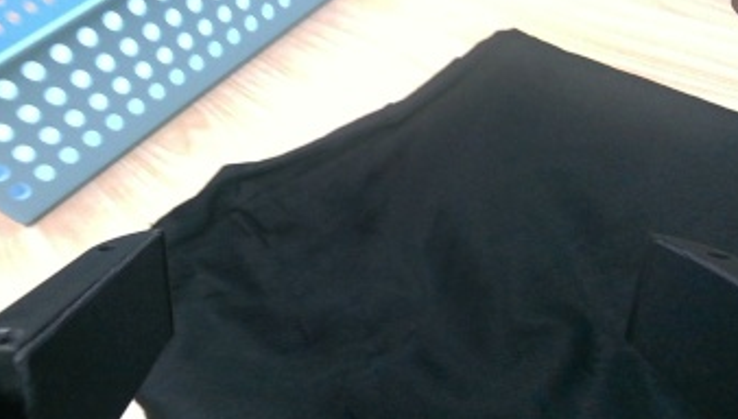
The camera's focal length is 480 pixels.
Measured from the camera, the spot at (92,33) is 0.229 meters away.
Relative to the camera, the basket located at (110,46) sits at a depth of 0.239 meters.
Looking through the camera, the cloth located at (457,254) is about 0.175 meters away.
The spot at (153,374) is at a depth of 0.169 meters.
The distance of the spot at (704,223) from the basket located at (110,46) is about 0.269 meters.
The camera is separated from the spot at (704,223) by 0.150 meters.
